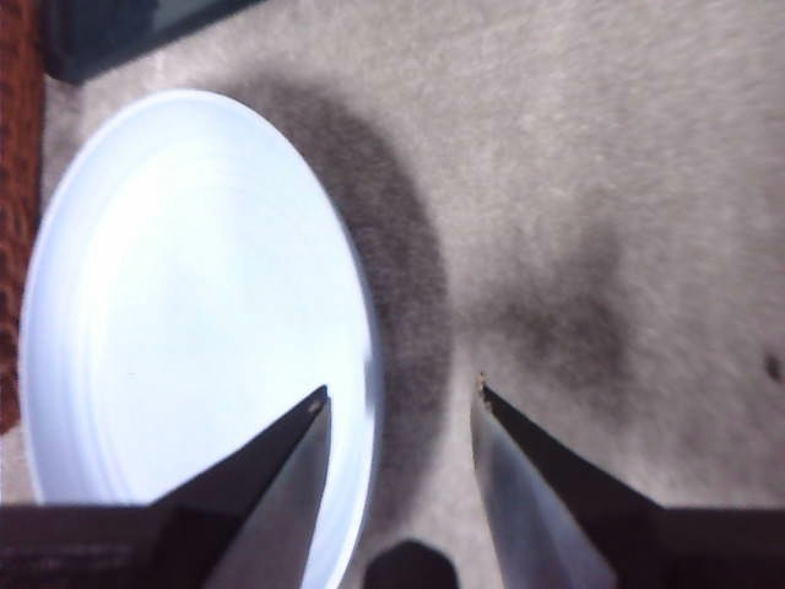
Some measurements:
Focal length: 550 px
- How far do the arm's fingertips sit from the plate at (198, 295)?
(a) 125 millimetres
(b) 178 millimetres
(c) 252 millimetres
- a
